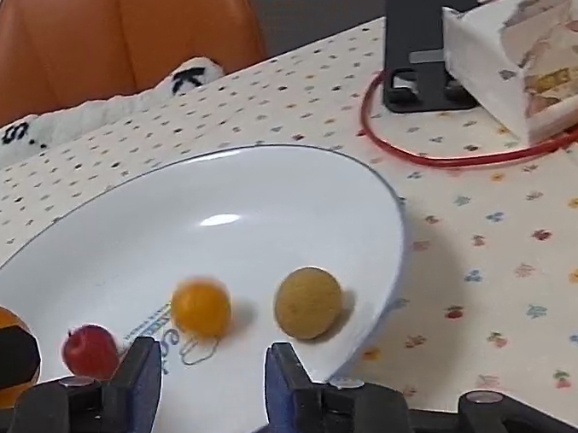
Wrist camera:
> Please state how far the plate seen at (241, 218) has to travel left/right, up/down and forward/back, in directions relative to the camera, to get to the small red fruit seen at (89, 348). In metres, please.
left: 0.06m, down: 0.05m, back: 0.06m
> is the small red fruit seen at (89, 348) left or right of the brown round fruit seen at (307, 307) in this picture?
left
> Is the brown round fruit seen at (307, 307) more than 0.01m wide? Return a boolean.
true
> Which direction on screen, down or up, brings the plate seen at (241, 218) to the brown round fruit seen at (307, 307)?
down
